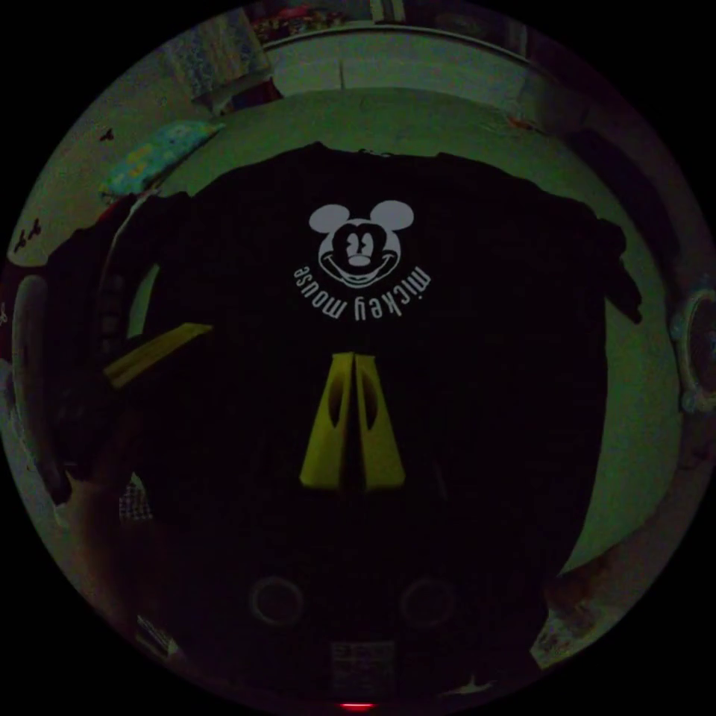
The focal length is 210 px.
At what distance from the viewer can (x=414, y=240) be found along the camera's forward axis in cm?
19.3
